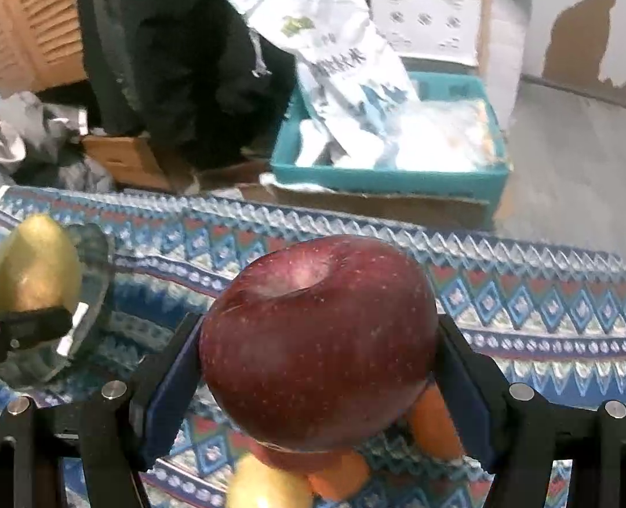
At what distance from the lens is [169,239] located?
0.404 metres

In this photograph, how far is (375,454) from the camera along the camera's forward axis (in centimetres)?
27.0

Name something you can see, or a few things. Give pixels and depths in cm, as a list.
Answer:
- yellow fruit (269, 507): 20.2 cm
- dark red apple (318, 346): 8.2 cm

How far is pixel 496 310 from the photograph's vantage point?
32.1cm

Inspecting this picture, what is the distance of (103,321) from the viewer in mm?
357

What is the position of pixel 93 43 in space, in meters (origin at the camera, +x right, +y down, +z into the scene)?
(-0.454, -0.418, 0.534)

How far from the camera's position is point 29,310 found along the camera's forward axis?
13.8 centimetres

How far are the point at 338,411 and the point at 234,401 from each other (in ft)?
0.089

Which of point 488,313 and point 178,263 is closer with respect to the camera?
point 488,313

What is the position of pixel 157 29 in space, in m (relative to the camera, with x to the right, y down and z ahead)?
(-0.253, -0.355, 0.451)

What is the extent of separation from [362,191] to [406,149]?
9.2cm

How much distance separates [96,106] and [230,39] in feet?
2.253

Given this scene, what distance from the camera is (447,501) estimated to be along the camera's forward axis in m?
0.231

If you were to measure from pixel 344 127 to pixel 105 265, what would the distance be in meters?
0.397

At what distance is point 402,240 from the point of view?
362mm

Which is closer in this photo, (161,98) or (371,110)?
(371,110)

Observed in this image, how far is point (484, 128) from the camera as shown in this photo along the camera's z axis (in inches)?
15.97

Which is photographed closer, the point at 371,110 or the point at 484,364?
the point at 484,364
